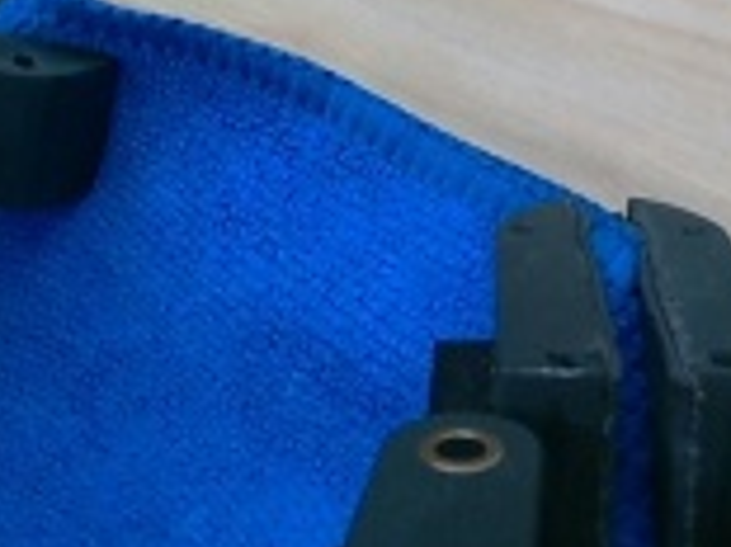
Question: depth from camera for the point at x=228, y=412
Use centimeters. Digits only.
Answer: 11.7

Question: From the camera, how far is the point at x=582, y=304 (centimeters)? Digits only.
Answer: 8.5

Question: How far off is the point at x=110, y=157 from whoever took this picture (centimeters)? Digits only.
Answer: 14.1

